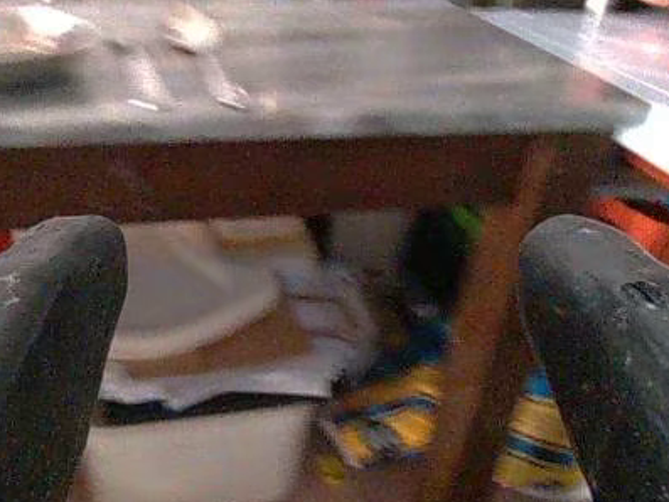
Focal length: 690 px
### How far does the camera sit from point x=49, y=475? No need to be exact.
7 centimetres.

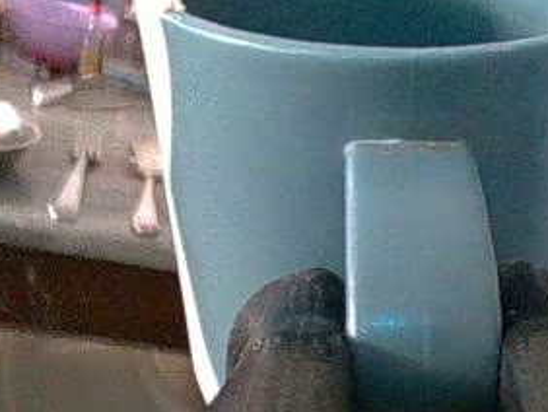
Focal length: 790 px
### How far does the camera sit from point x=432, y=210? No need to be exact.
8 centimetres.

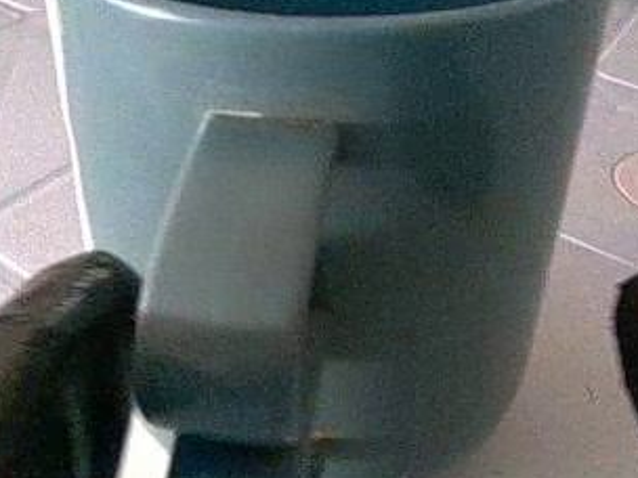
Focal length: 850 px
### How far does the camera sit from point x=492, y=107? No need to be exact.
10 centimetres.

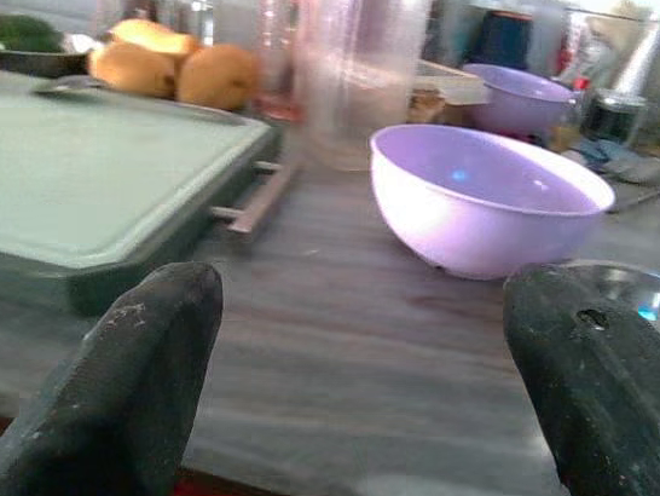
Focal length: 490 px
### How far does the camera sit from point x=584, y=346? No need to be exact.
7 centimetres.

